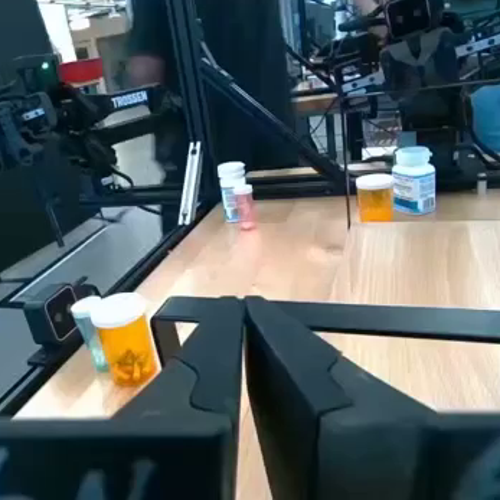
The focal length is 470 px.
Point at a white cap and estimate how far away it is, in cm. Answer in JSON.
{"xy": [117, 310], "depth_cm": 37.9}
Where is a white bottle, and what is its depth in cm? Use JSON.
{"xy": [412, 170], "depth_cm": 61.2}
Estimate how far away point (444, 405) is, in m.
0.251
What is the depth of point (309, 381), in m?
0.068
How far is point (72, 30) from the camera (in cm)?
246.8
